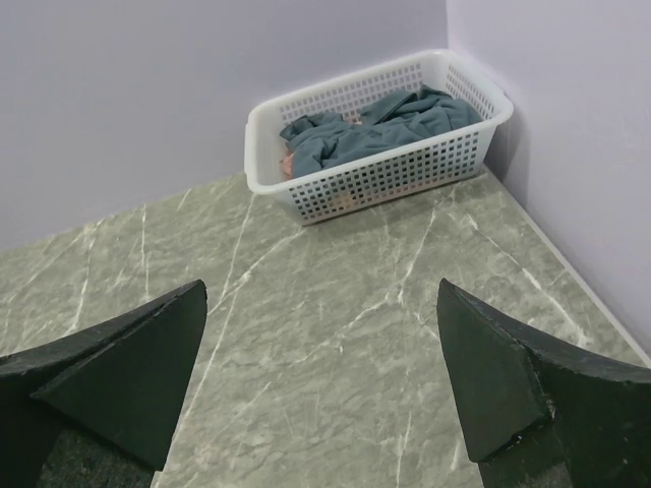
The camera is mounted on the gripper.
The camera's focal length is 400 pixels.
### Can you tell if point [407, 399] is closer to the camera than point [465, 343]? Reply YES or NO.
NO.

### I need to know which of point [571, 40] and point [551, 249] is farther from the camera.
Point [551, 249].

### camera to point [195, 278] distance pls
57.3 cm.

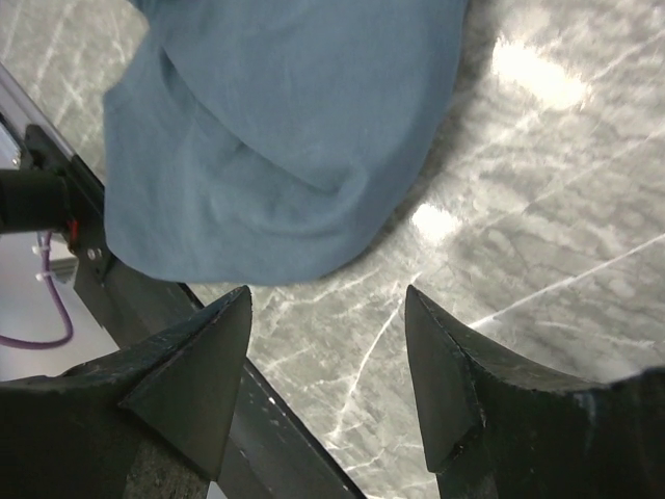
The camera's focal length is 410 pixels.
### Can you tell if point [78, 382] is closer to the camera than point [472, 216]? Reply YES or NO.
YES.

### I need to know which of point [588, 27] and point [429, 414] is farther from the camera.
Point [588, 27].

### camera to point [232, 45] distance pls
21.4 cm.

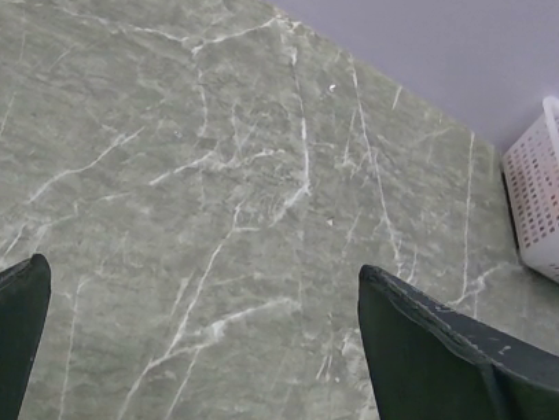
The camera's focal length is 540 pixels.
### Can you tell if point [78, 284] is closer to the camera than point [503, 379]? Reply YES or NO.
NO.

### I need to know which of point [234, 67] and point [121, 293] is farther from the camera.
Point [234, 67].

### camera to point [382, 246] distance pls
58.6 cm.

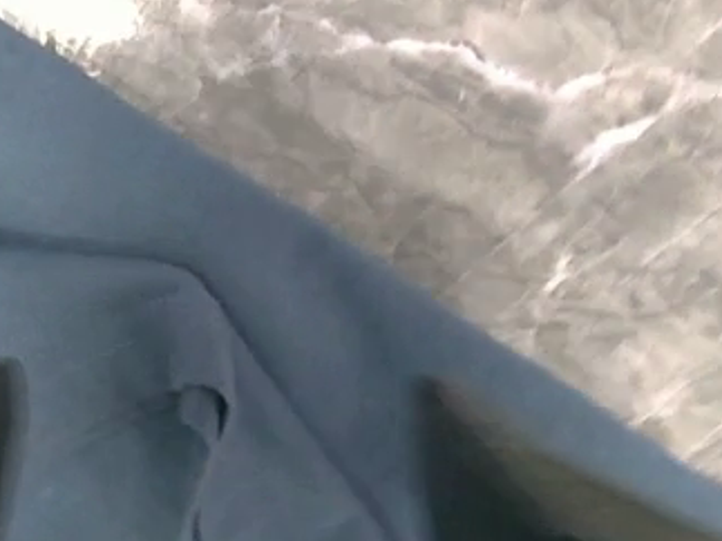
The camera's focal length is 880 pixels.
### camera to point [110, 271] distance pls
19.6 cm.

